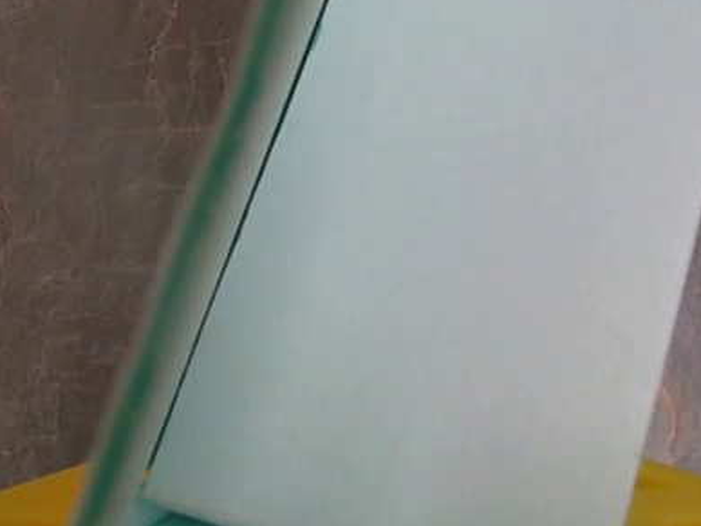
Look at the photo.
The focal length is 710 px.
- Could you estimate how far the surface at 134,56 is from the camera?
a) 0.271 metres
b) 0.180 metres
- b) 0.180 metres
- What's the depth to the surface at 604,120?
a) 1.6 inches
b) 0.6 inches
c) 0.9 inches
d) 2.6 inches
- d) 2.6 inches
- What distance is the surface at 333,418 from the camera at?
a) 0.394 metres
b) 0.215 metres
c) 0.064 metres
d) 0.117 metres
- c) 0.064 metres
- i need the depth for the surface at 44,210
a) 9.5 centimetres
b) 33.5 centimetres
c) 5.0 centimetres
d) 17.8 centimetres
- d) 17.8 centimetres
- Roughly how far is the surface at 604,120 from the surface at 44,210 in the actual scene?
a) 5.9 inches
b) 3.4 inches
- a) 5.9 inches
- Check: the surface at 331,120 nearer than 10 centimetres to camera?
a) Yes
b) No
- a) Yes
